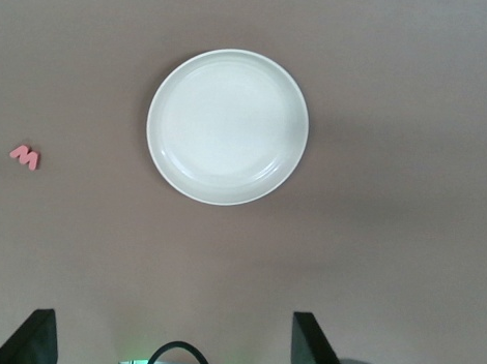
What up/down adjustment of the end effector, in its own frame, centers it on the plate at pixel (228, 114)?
96 millimeters up
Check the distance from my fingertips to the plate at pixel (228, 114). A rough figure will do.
370 millimeters
